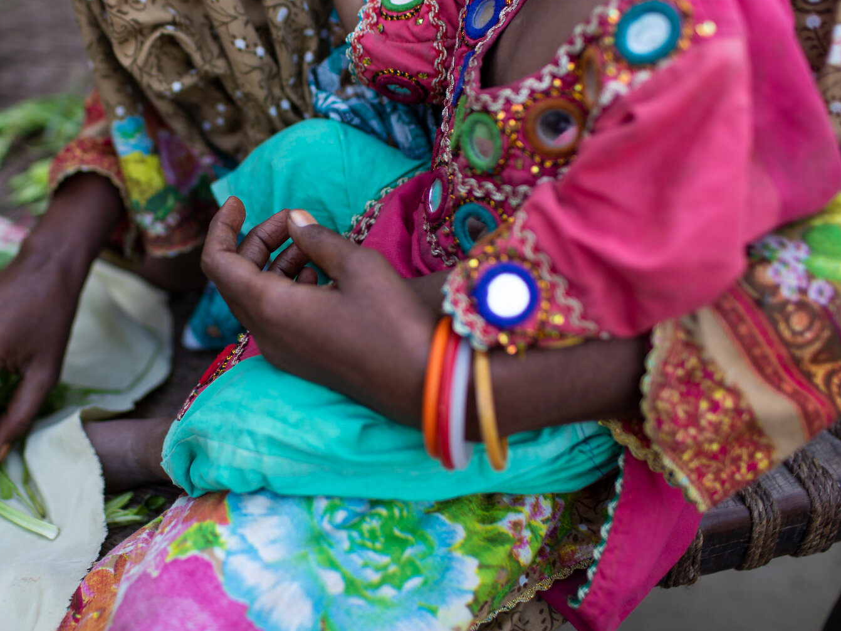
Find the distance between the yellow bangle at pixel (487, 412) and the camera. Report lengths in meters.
0.428 meters

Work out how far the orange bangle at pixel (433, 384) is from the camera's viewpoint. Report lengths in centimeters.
43.0 centimeters

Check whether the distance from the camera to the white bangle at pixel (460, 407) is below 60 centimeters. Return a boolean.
true

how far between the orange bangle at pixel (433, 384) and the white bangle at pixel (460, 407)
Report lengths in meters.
0.015 meters

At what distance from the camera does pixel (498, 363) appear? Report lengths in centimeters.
43.5 centimeters

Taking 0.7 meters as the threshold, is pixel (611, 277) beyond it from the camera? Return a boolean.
false

